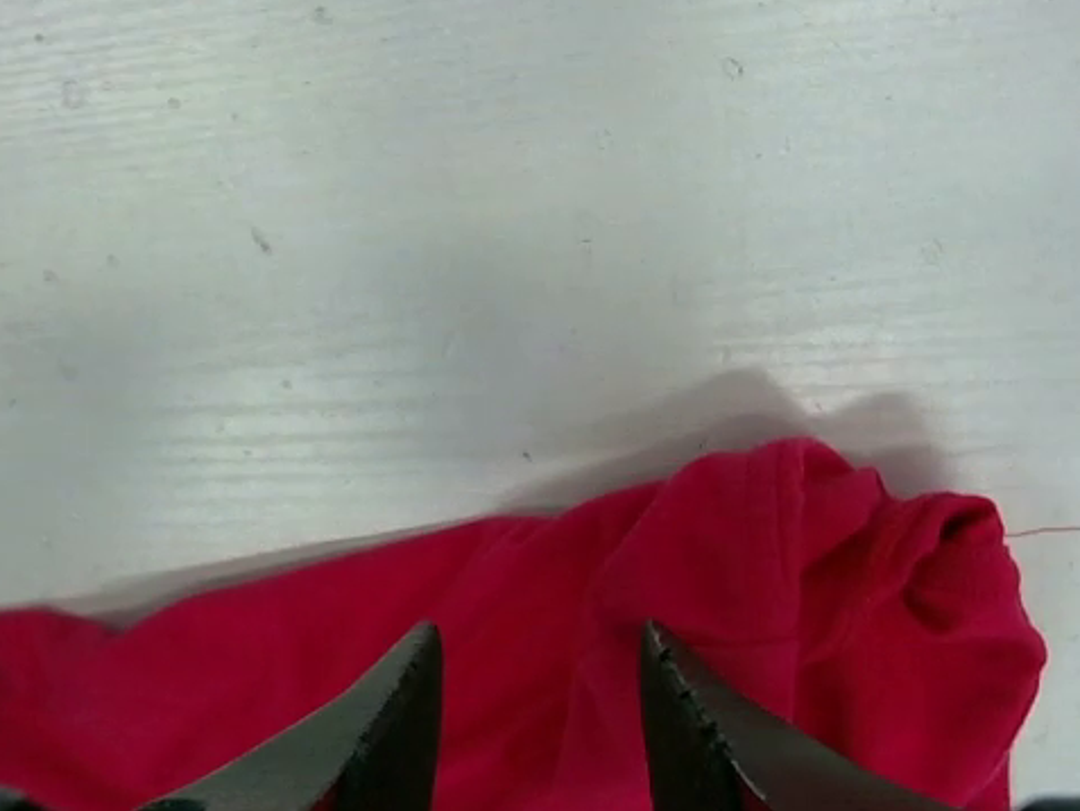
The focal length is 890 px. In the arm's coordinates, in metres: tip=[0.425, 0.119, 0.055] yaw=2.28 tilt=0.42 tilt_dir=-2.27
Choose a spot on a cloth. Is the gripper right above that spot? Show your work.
Cloth: pixel (856, 610)
Where the gripper would land: (555, 527)
Gap right in the image ≈ 0.058 m
Gap up in the image ≈ -0.009 m
Image right, in the arm's axes = (cos(yaw), sin(yaw)) = (cos(2.28), sin(2.28)) = (-0.651, 0.759)
Image up, in the arm's axes = (-sin(yaw), cos(yaw)) = (-0.759, -0.651)
Move = gap right × image right + gap up × image up = 0.058 × (-0.651, 0.759) + (-0.009) × (-0.759, -0.651) = (-0.031, 0.050) m
Goal = tip + move = (0.425, 0.119) + (-0.031, 0.050) = (0.394, 0.169) m
Length of the move = √((-0.031)² + 0.050²) = 0.059 m
Lined up (within 0.02 m)? 0.059 ≥ 0.02, so no
